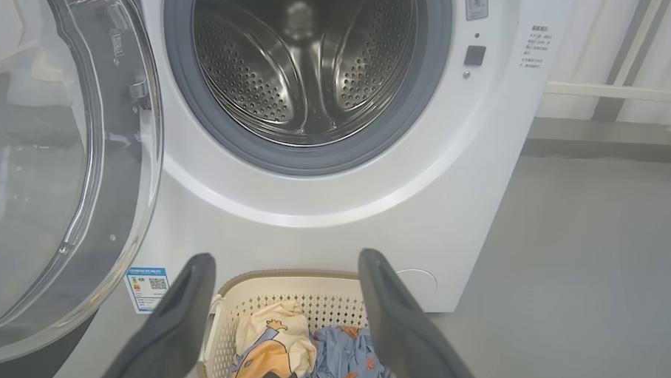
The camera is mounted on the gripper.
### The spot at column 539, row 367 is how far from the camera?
about 24.1 in

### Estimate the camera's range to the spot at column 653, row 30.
about 51.9 in

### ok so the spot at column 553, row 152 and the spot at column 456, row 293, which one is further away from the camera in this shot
the spot at column 553, row 152

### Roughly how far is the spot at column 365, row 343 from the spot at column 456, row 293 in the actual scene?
about 7.5 in

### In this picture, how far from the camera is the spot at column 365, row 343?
about 21.7 in

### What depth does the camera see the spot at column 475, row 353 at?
about 24.6 in

